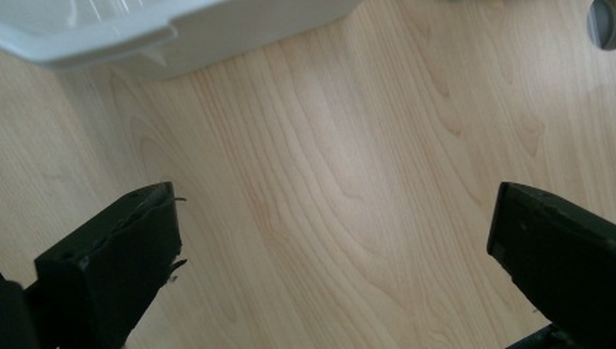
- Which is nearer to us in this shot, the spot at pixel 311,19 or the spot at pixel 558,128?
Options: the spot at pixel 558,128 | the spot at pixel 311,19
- the spot at pixel 311,19
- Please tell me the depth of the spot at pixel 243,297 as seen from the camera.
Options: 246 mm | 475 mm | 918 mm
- 246 mm
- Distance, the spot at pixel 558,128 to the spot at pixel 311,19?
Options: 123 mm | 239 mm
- 239 mm
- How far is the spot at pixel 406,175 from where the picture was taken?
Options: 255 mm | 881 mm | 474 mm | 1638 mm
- 255 mm
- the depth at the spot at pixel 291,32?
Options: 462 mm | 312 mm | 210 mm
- 210 mm
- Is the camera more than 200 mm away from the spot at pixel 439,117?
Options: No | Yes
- Yes
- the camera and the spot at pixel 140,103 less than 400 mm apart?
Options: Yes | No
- Yes
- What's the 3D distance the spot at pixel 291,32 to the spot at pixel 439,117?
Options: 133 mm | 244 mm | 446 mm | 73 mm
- 133 mm
